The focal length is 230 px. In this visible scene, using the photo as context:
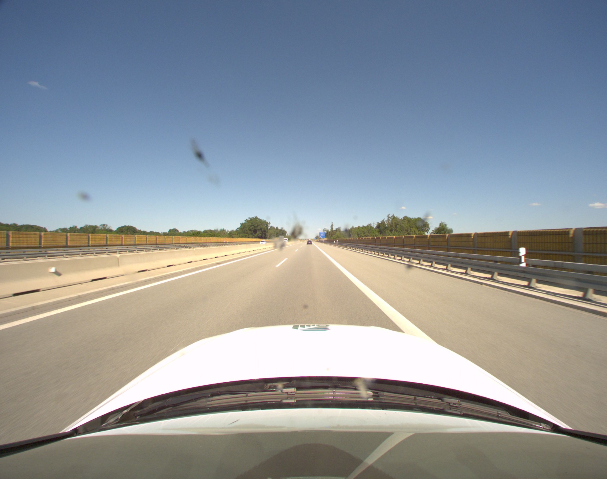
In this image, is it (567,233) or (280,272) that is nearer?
(567,233)

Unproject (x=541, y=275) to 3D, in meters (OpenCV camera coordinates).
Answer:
(6.33, 1.00, 6.14)

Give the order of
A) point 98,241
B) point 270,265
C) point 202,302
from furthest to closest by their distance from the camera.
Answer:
1. point 98,241
2. point 270,265
3. point 202,302

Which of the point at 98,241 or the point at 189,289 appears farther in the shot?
the point at 98,241

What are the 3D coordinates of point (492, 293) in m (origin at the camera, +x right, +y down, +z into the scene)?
(5.01, 1.49, 6.14)

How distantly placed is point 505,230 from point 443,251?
2.66m

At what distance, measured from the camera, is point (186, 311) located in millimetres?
4961

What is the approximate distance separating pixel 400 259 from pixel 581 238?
9.64 metres

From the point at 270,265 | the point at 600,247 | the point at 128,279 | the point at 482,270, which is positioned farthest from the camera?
the point at 270,265

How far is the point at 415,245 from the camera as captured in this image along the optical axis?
16.7 meters

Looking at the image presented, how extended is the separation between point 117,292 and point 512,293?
37.5 feet

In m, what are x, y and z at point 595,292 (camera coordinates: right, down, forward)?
(7.34, 1.38, 5.79)

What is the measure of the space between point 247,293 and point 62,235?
2476 centimetres

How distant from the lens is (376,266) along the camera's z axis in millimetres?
12673

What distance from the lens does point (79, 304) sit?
5.57 m

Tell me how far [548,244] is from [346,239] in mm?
40460

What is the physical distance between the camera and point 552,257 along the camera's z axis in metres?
7.17

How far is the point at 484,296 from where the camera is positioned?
5809mm

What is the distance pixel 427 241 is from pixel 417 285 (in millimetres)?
8788

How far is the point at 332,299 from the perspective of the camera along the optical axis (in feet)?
18.9

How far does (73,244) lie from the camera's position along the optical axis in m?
21.4

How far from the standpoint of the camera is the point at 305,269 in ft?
39.0

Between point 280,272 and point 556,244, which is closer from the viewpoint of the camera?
point 556,244
